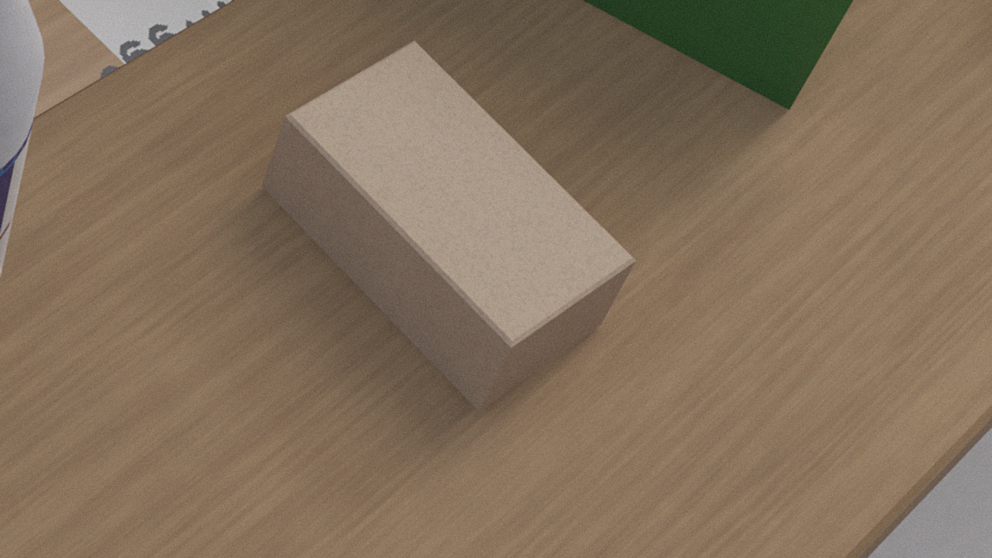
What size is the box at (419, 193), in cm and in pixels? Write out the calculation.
Actual size ≈ 7.4 cm
Opposite edges: (323, 93), (568, 347)
Apparent size = √((568 − 323)² + (347 − 93)²) = 353 px
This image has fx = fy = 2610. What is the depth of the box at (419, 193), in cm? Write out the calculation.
Depth = focal length × actual size / apparent size = 2610 × 7.4 / 353 = 54.7 cm
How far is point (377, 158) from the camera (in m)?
0.537
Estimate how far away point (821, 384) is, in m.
0.569
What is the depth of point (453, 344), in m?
0.534
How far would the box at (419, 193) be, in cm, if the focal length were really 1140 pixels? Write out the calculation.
Depth = focal length × actual size / apparent size = 1140 × 7.4 / 353 = 23.9 cm
